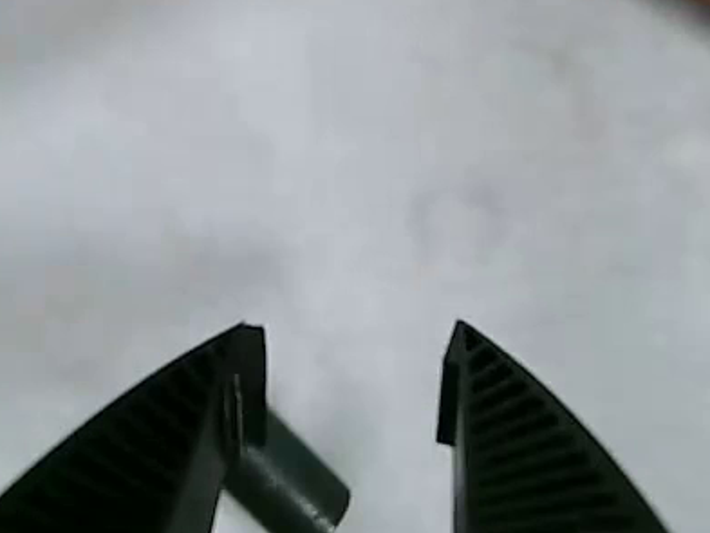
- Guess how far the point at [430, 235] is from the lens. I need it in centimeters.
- 16.6 cm
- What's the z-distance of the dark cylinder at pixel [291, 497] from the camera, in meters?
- 0.161 m
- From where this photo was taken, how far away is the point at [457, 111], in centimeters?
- 16.2 cm
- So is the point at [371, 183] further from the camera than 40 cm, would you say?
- nope
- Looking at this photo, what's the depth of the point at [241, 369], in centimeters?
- 12.2 cm
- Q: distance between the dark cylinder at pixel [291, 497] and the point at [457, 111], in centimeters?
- 8.3 cm
